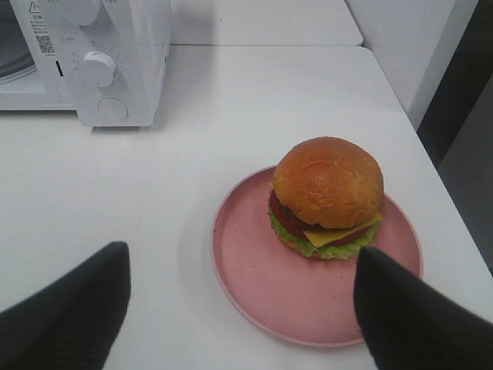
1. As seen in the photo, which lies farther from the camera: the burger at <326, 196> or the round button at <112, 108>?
the round button
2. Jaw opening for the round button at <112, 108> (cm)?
3.5 cm
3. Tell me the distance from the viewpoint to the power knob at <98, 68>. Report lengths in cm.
42.4 cm
